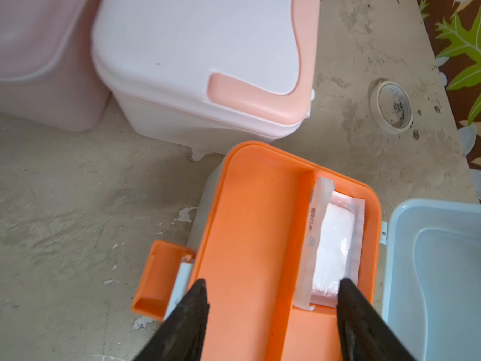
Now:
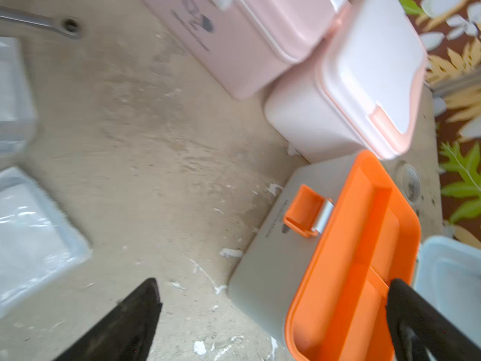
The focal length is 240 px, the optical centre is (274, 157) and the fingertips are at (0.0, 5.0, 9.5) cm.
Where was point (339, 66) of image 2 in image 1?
[103, 53]
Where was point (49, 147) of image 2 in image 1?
out of view
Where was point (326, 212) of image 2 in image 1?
[181, 278]
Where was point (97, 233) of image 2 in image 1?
out of view
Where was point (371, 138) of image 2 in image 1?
[237, 121]
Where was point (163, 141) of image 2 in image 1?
out of view
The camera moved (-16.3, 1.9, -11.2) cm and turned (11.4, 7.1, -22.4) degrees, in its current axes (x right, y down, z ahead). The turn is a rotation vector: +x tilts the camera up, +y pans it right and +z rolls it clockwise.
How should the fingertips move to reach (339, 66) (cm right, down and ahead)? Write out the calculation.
In image 1: (103, 53)
Lens distortion: small
Corrected for the turn = (103, 53) rotated by (-11.4, -7.1, 22.4) degrees = (119, 38)
Shift in x = 119 − 339 = -220 px
Pixels from centre = 119 − 274 = -155 px
Depth = (focal length × move right − pixels from centre × move ahead) / shift = (240 × (-16.3) − (-155) × (-11.2)) / (-220) = (-3912 − 1736) / (-220) = -5648 / (-220) = 25.7 cm
Right of the camera ≈ 7.0 cm
Down from the camera ≈ -9.1 cm
Offset = (right, down, depth) − fingertips = (7.0, -9.1, 25.7) − (0.0, 5.0, 9.5) = (7.0, -14.1, 16.2) cm
Would the fingertips close on that exact spot? no
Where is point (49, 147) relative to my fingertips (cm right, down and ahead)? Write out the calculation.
In image 1: out of view, so can't triangulate
Estimated depth ≈ 22.7 cm
Right of the camera = (x − centre x) × depth / focal length = (49 − 274) × 22.7 / 240 = -21.3 cm
Down from the camera = (y − centre y) × depth / focal length = (147 − 157) × 22.7 / 240 = -0.9 cm
Offset = (right, down, depth) − fingertips = (-21.3, -0.9, 22.7) − (0.0, 5.0, 9.5) = (-21.3, -5.9, 13.2) cm
Would the fingertips close on that exact spot? no
